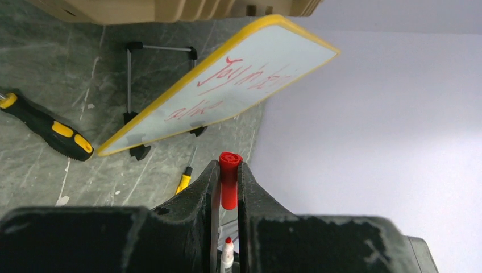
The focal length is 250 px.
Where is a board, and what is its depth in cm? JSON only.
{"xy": [273, 52], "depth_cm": 24.6}
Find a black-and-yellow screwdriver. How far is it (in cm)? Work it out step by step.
Position in the image: (59, 135)
Opposite edges: (39, 135), (50, 116)
Size in pixels = sqrt((50 - 39)^2 + (135 - 116)^2) = 22 px
Real size ≈ 2.2 cm
Depth = focal length * real size / size in pixels = 250 * 2.2 / 22 = 25.0 cm
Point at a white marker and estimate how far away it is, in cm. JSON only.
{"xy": [226, 253], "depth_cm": 19.7}
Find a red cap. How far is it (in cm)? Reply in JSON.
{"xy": [229, 159], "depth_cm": 14.1}
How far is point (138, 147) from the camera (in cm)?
37.1
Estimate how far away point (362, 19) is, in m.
0.737
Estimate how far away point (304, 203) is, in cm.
81.0
